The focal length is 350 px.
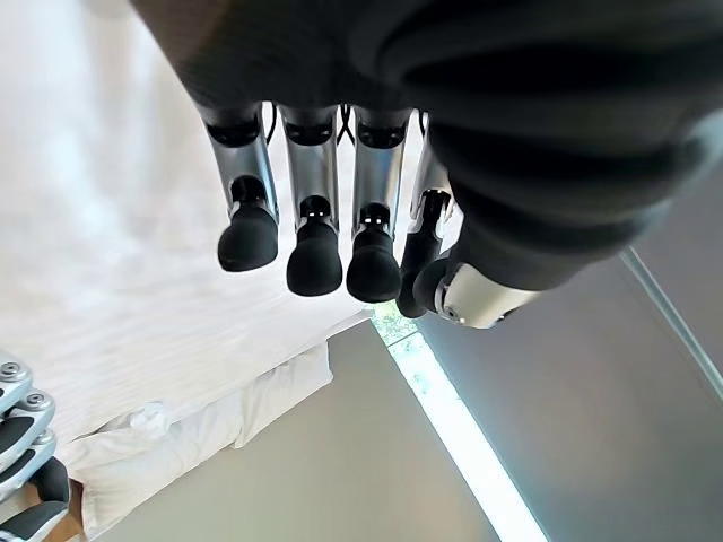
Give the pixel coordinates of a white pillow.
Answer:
(171, 451)

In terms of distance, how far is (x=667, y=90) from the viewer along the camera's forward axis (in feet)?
0.14

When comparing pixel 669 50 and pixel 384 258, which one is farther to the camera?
pixel 384 258

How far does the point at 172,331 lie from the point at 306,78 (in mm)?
507

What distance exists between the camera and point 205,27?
0.06 meters

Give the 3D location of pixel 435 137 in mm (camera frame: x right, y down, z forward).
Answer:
(13, -29, 67)

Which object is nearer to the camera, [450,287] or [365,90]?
[365,90]

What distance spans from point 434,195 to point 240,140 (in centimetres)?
6.7

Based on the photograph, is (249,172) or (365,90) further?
(249,172)

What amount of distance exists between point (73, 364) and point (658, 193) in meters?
0.55

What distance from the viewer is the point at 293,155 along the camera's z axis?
0.12 metres

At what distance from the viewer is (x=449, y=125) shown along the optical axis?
0.06 m

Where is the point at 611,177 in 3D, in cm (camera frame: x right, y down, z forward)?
(3.6, -1.7, 5.3)

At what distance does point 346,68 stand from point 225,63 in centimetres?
2.3

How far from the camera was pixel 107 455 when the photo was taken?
2.684 feet

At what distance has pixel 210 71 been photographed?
6.9 centimetres

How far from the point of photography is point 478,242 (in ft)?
0.25

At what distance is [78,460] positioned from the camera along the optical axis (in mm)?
769
